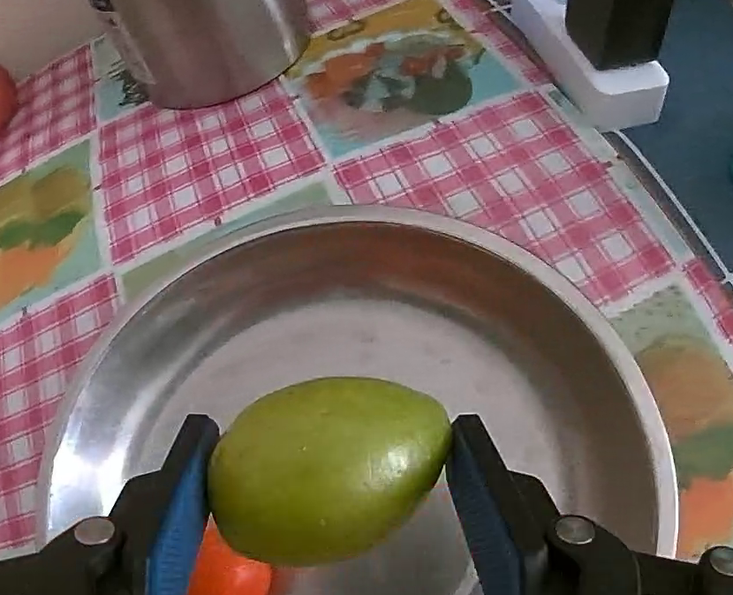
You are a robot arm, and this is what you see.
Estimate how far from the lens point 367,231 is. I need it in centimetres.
21.5 centimetres
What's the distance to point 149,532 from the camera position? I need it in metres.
0.076 metres
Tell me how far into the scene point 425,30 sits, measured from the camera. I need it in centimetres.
30.8 centimetres
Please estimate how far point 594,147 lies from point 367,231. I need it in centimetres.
13.2 centimetres
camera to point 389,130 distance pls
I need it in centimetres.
27.3 centimetres
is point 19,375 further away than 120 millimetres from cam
yes
